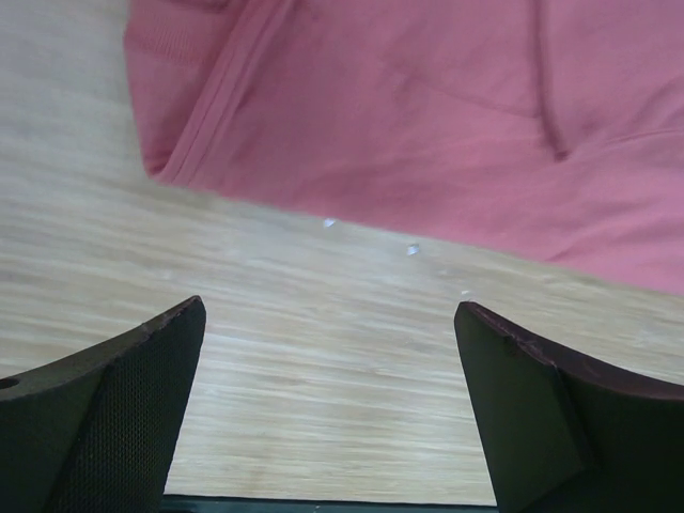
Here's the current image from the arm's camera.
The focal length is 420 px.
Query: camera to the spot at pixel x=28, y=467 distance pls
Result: The depth is 2.5 inches.
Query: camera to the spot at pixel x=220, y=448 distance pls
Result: The depth is 10.4 inches.
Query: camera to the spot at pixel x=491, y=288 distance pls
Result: The depth is 9.4 inches.
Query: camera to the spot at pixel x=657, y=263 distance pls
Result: The depth is 9.9 inches.
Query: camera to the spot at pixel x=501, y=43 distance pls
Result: The depth is 6.9 inches.
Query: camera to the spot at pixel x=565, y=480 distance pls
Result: The depth is 3.2 inches.
